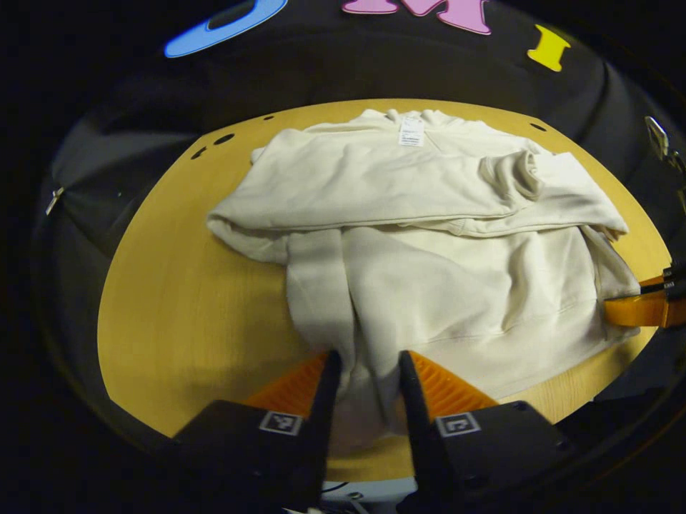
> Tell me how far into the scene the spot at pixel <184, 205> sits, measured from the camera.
0.295 metres
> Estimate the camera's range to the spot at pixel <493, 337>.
0.118 metres
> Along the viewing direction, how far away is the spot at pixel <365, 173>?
0.228 metres
